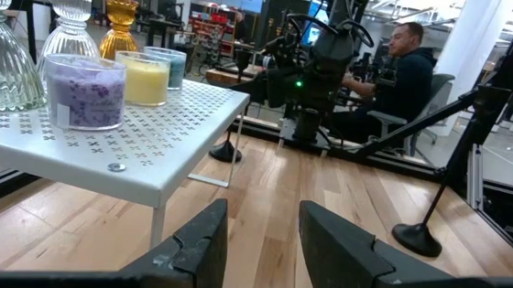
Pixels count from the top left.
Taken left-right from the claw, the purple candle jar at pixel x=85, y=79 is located 4.7 in left.
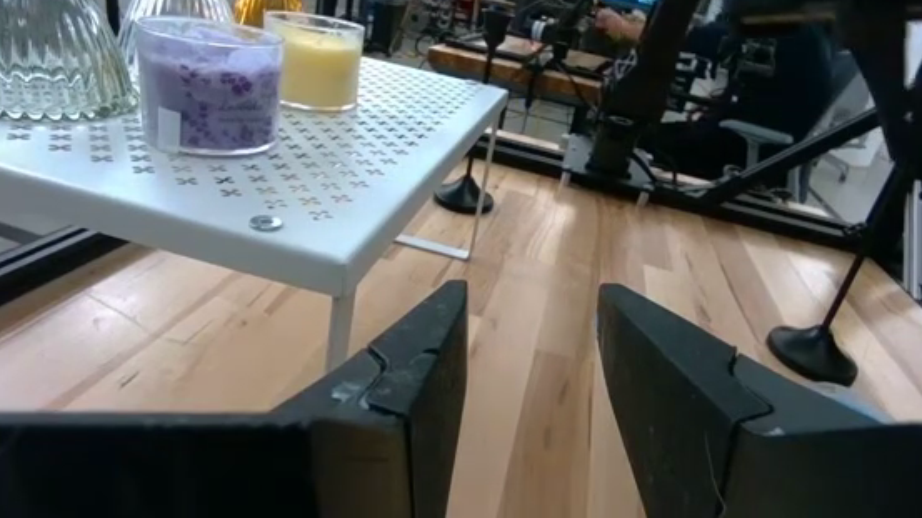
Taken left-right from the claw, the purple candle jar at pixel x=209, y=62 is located 4.7 in left.
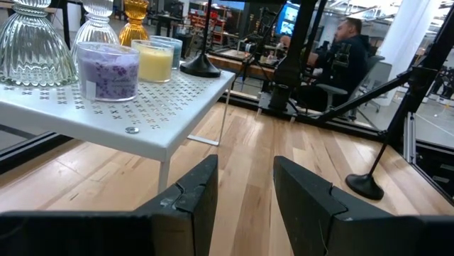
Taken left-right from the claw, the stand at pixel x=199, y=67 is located 2.4 in left.
